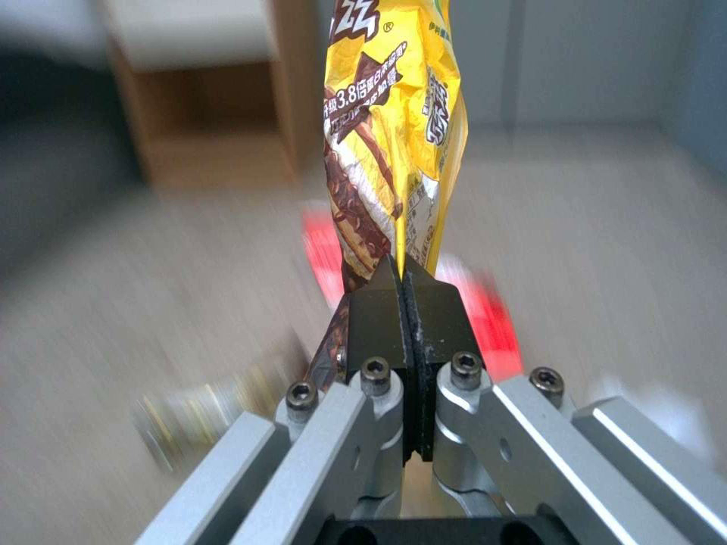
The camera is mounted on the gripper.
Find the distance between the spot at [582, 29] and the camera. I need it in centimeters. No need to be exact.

82 centimeters

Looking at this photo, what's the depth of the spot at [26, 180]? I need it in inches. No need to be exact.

25 inches

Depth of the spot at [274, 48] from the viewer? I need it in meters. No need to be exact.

0.76 meters

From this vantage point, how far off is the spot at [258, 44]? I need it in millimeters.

762 millimeters

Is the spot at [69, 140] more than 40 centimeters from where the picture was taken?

yes

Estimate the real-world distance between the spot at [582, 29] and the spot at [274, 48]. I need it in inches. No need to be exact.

27 inches

